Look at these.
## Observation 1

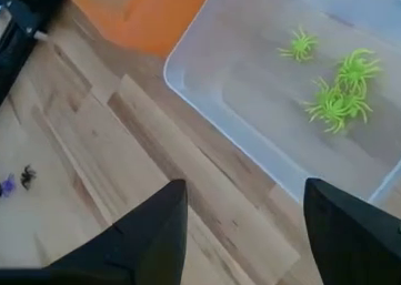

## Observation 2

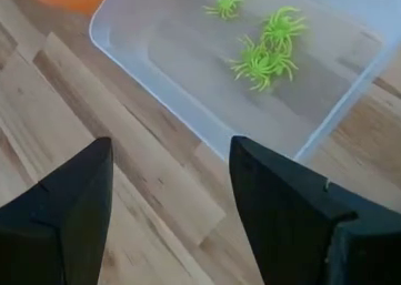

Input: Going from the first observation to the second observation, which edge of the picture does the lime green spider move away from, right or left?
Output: Right.
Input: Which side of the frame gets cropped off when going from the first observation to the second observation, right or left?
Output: Left.
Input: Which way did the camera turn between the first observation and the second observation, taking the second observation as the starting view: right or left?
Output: Left.
